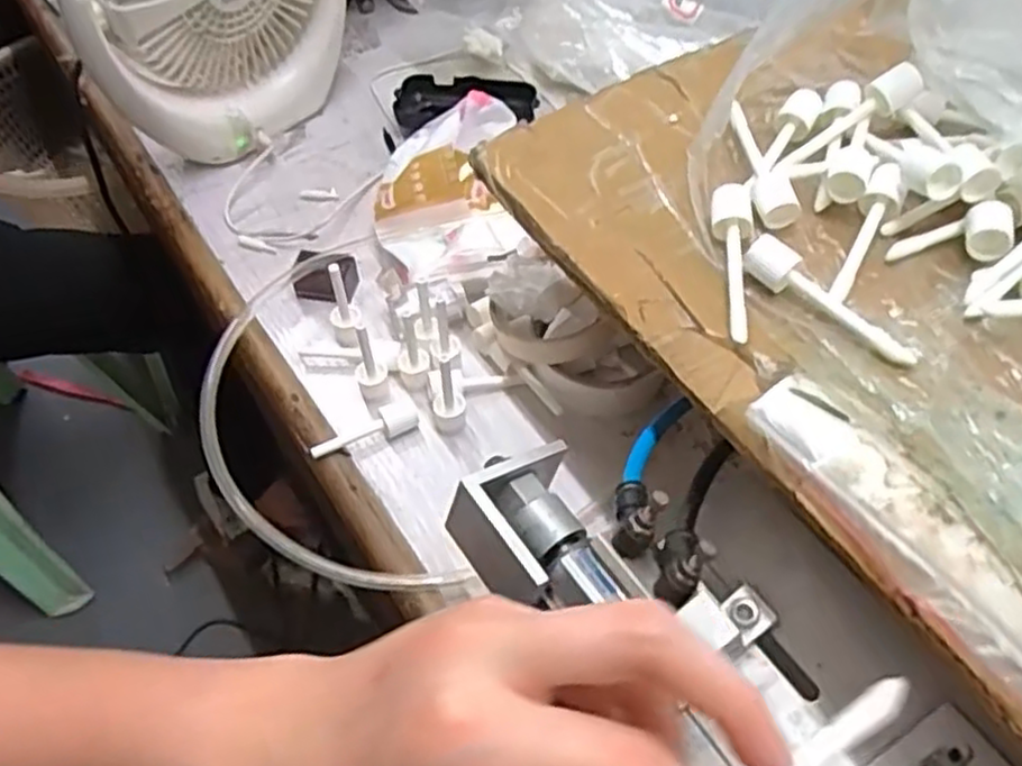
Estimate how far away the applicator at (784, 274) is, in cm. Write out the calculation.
Edge pixels: (749, 246), (911, 367)
Physical span ≈ 8.7 cm
Span in pixels = √((911 − 749)² + (367 − 246)²) = 202 px
Focal length ≈ 810 px
Depth = focal length × physical span / span in pixels = 810 × 8.7 / 202 = 34.9 cm
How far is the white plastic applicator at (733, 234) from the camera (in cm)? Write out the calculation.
Edge pixels: (729, 183), (743, 345)
Physical span ≈ 7.4 cm
Span in pixels = √((743 − 729)² + (345 − 183)²) = 163 px
Depth = focal length × physical span / span in pixels = 810 × 7.4 / 163 = 36.8 cm
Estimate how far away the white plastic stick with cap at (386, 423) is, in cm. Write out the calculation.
Edge pixels: (308, 450), (418, 413)
Physical span ≈ 6.8 cm
Span in pixels = √((418 − 308)² + (450 − 413)²) = 116 px
Depth = focal length × physical span / span in pixels = 810 × 6.8 / 116 = 47.5 cm
